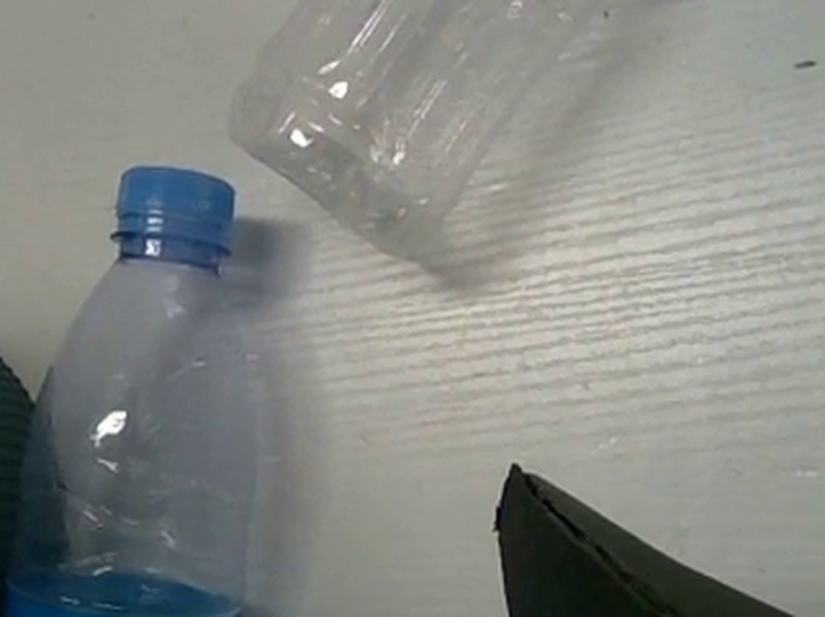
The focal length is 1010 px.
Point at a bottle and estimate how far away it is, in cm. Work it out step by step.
Pixel: (142, 458)
Edge pixels: (13, 568), (240, 599)
Size in the image = sqrt((240 - 13)^2 + (599 - 568)^2) = 229 px
Actual size ≈ 6.0 cm
Depth = focal length * actual size / size in the image = 1010 * 6.0 / 229 = 26.5 cm
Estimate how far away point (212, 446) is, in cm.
27.0
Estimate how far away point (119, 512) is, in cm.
25.5
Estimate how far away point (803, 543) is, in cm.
23.8
